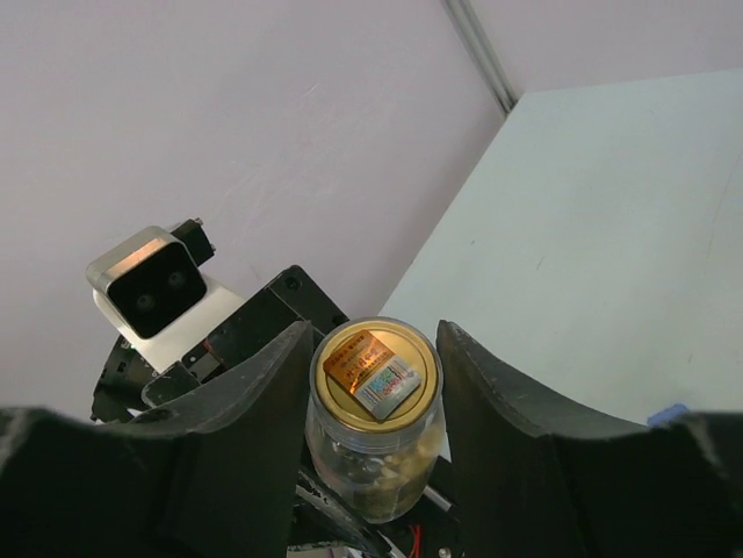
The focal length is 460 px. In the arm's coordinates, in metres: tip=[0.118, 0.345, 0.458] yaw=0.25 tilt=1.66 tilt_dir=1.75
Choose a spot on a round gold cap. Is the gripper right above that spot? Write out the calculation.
Round gold cap: at (406, 342)
Where the gripper would land: (373, 333)
Error right in the picture ≈ 0.010 m
Error up in the picture ≈ -0.008 m
Picture right, in the arm's axes = (cos(yaw), sin(yaw)) = (cos(0.25), sin(0.25)) = (0.969, 0.247)
Picture up, in the arm's axes = (-sin(yaw), cos(yaw)) = (-0.247, 0.969)
Move = error right × picture right + error up × picture up = 0.010 × (0.969, 0.247) + (-0.008) × (-0.247, 0.969) = (0.012, -0.005) m
Goal = tip + move = (0.118, 0.345) + (0.012, -0.005) = (0.130, 0.340) m
Distance to move = √(0.012² + (-0.005)²) = 0.013 m
Lined up (within 0.02 m)? 0.013 < 0.02, so yes
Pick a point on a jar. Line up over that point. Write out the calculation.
Jar: at (375, 459)
Where the gripper would land: (373, 333)
Error right in the picture ≈ -0.013 m
Error up in the picture ≈ -0.033 m
Picture right, in the arm's axes = (cos(yaw), sin(yaw)) = (cos(0.25), sin(0.25)) = (0.969, 0.247)
Picture up, in the arm's axes = (-sin(yaw), cos(yaw)) = (-0.247, 0.969)
Move = error right × picture right + error up × picture up = -0.013 × (0.969, 0.247) + (-0.033) × (-0.247, 0.969) = (-0.004, -0.035) m
Goal = tip + move = (0.118, 0.345) + (-0.004, -0.035) = (0.114, 0.310) m
Distance to move = √((-0.004)² + (-0.035)²) = 0.035 m
Lined up to begin with (within 0.02 m)? 0.035 ≥ 0.02, so no
